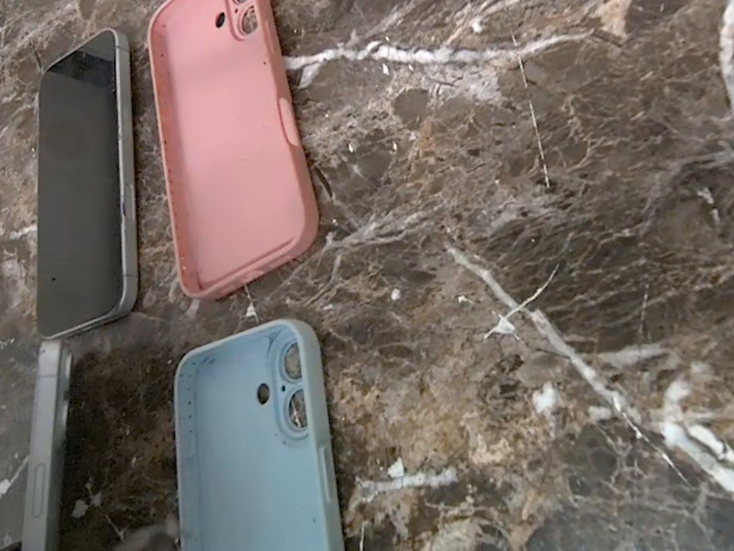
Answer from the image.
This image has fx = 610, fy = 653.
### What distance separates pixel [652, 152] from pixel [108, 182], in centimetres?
Approx. 26.5 centimeters

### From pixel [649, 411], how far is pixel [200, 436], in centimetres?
Approx. 18.6 centimeters

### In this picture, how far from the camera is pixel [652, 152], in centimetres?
Approx. 18.1 centimeters

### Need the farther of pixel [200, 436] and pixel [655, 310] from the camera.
Pixel [200, 436]

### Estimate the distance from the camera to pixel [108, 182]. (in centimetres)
Approx. 33.2 centimeters

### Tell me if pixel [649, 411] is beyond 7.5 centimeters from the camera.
Yes

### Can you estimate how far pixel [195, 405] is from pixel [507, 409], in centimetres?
Approx. 14.5 centimeters

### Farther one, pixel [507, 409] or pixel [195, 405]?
Pixel [195, 405]

